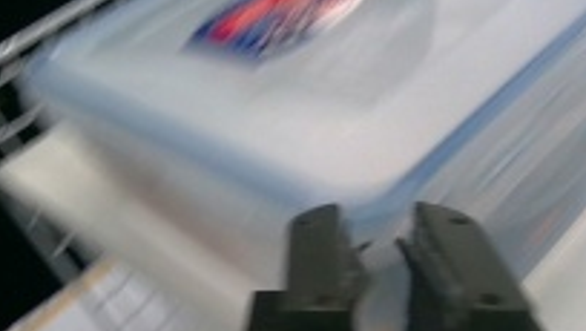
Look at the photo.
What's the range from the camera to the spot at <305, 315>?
about 7.6 centimeters

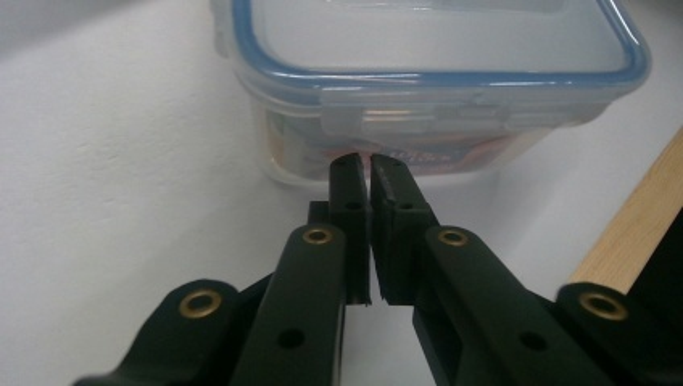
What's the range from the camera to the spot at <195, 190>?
about 13.4 centimeters

